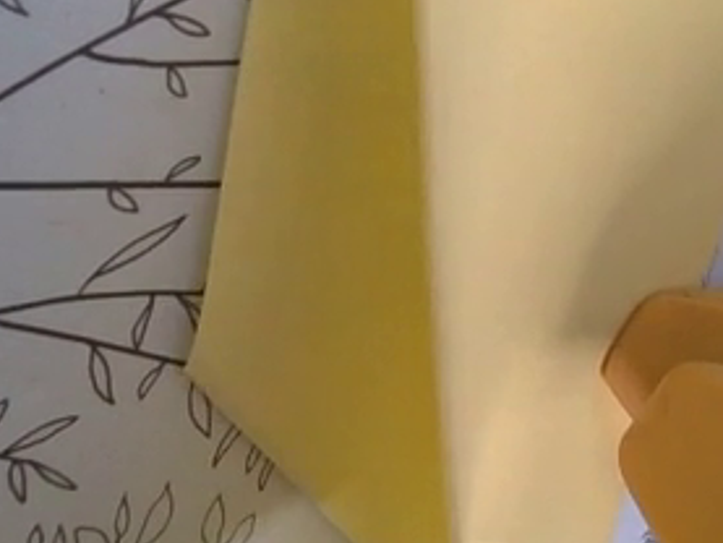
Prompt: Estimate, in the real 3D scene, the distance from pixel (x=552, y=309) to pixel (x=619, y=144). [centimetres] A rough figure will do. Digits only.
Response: 2

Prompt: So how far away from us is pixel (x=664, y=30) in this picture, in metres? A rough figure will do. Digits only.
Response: 0.12

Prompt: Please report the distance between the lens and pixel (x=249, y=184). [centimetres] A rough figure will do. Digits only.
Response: 8

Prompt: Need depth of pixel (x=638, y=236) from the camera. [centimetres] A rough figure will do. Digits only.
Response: 14

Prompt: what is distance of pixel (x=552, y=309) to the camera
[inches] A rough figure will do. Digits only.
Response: 5

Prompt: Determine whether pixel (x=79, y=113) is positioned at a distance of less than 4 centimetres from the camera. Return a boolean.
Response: False

